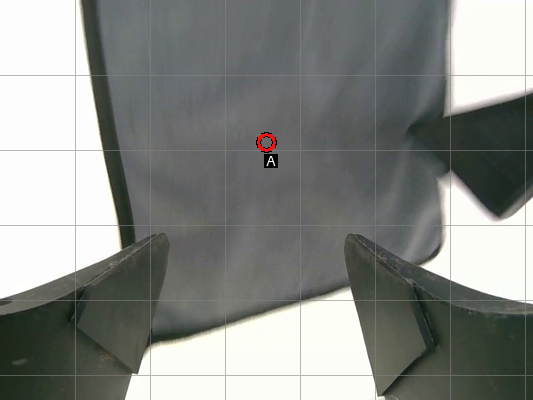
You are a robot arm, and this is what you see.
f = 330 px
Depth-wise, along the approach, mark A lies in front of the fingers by 4.0 inches.
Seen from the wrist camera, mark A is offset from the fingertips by 0.2 inches to the right.
